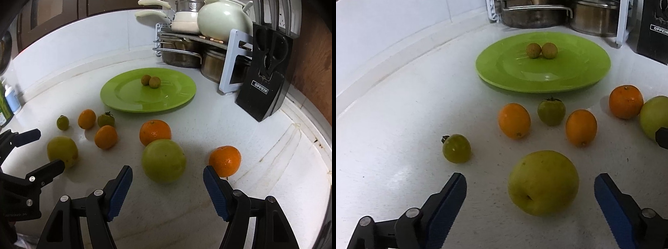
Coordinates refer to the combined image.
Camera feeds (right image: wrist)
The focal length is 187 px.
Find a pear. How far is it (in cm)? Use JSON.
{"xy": [543, 182], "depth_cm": 11.0}
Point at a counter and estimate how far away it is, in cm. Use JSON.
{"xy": [381, 162], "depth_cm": 17.7}
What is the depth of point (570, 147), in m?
0.181
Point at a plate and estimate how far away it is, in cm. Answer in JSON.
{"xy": [581, 72], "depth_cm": 26.4}
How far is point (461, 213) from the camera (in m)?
0.139
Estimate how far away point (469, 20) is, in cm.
46.3
